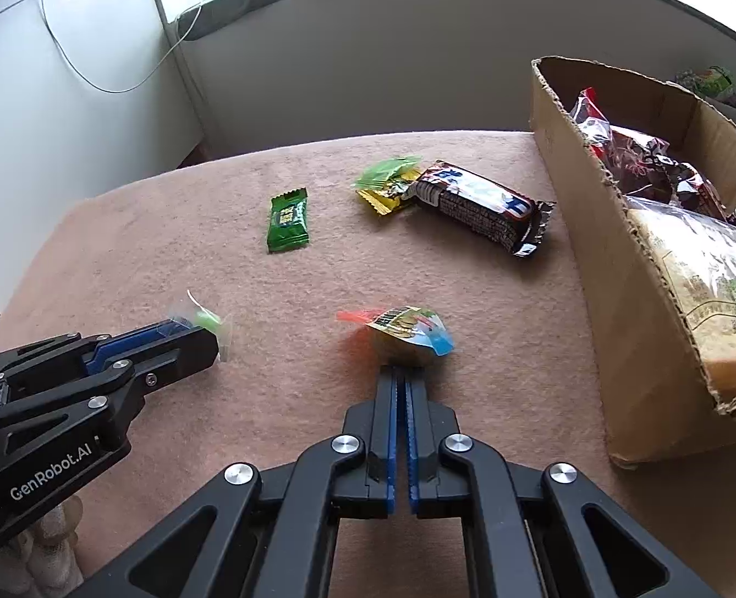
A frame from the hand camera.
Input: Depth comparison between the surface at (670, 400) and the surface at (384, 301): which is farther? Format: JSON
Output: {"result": "surface at (384, 301)"}
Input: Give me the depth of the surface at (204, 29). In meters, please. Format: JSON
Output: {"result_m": 0.48}
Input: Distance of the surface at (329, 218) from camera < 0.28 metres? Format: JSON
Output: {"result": true}
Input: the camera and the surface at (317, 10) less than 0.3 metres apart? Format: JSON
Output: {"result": false}
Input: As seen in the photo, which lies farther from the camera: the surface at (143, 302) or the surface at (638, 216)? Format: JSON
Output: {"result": "surface at (143, 302)"}
